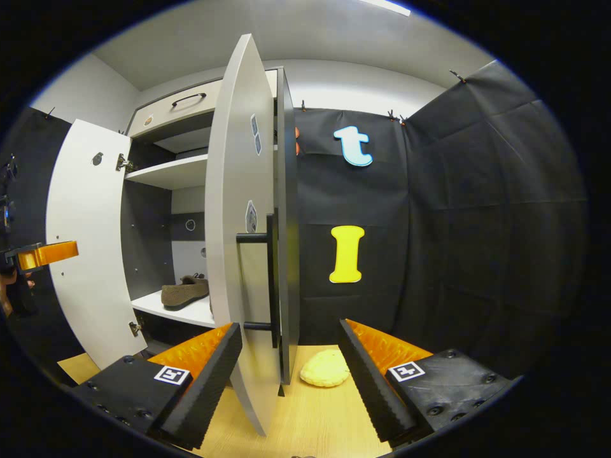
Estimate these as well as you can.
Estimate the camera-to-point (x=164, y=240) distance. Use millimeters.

644 millimeters

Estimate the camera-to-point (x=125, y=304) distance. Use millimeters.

378 millimeters

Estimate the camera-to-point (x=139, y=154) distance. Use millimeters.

459 millimeters

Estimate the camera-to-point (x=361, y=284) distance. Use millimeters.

978 millimeters

